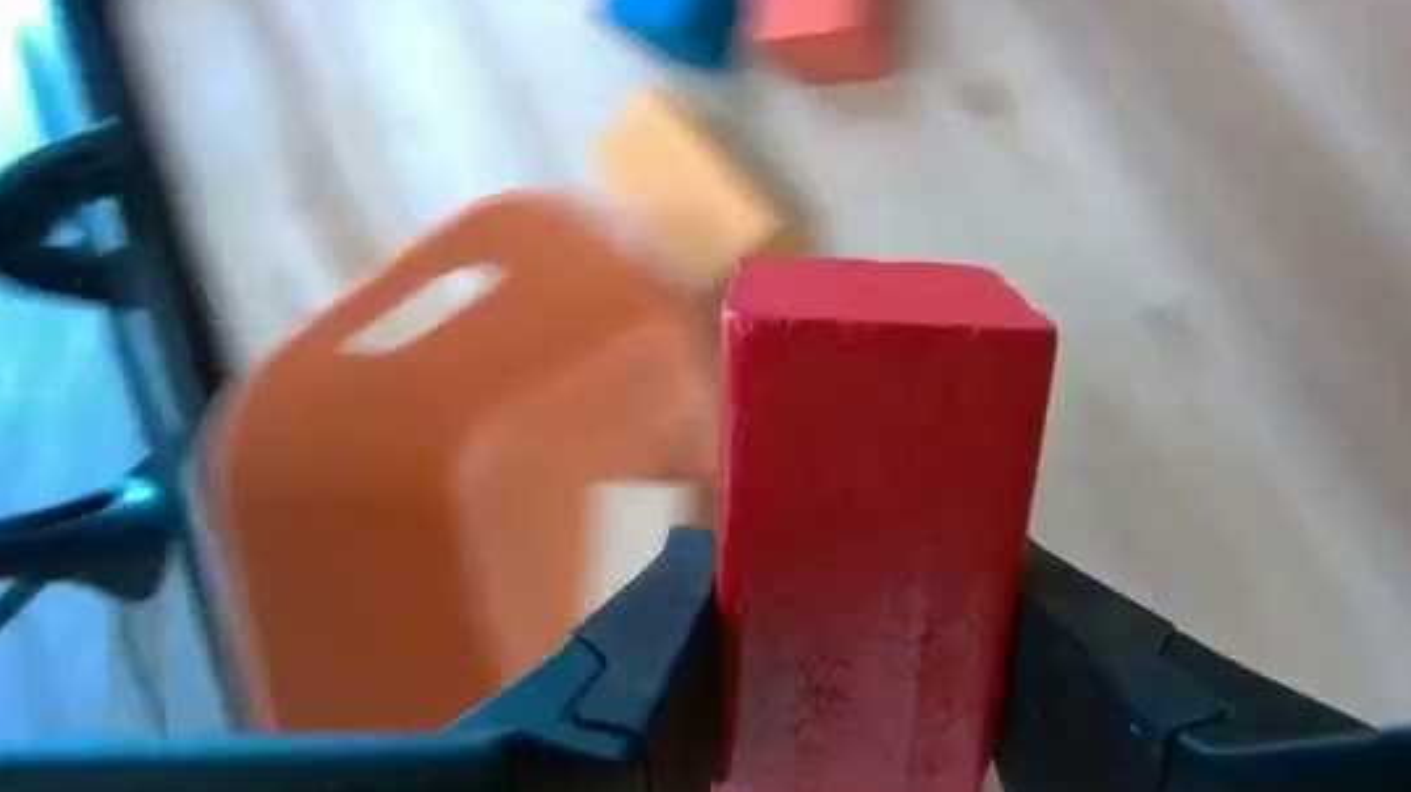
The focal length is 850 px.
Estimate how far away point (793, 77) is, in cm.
24.4
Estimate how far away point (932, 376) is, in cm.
7.2
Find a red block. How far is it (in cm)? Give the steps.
Location: (877, 544)
Opposite edges: (718, 548), (1022, 557)
Size in pixels = √((1022 − 718)² + (557 − 548)²) = 304 px
Real size ≈ 2.8 cm
Distance = focal length × real size / size in pixels = 850 × 2.8 / 304 = 7.8 cm
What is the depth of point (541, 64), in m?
0.298
